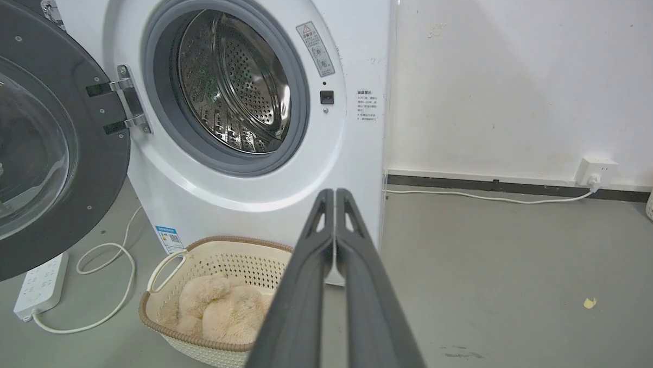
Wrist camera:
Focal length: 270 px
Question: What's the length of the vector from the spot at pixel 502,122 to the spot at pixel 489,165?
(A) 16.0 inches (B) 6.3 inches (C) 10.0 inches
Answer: (B) 6.3 inches

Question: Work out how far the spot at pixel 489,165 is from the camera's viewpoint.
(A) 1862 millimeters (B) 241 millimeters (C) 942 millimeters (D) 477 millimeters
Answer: (C) 942 millimeters

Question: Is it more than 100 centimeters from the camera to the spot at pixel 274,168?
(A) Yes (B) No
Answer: (B) No

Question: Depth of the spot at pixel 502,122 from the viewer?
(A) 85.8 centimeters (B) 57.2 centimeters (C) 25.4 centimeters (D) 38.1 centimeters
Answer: (A) 85.8 centimeters

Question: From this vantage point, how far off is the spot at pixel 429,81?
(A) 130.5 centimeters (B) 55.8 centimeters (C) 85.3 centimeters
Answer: (C) 85.3 centimeters

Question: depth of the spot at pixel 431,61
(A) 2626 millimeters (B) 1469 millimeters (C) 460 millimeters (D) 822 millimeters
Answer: (D) 822 millimeters

